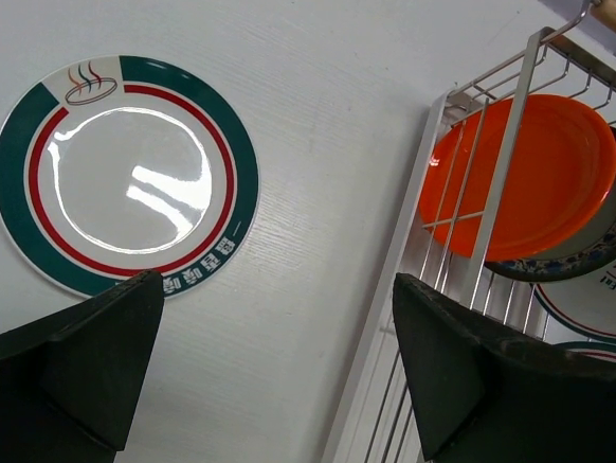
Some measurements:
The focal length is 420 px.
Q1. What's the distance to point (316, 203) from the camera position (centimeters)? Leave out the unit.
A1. 39.7

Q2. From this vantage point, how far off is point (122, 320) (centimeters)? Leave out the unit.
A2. 11.2

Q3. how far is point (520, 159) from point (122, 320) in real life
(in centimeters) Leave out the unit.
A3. 34.2

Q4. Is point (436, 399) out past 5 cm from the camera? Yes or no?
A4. Yes

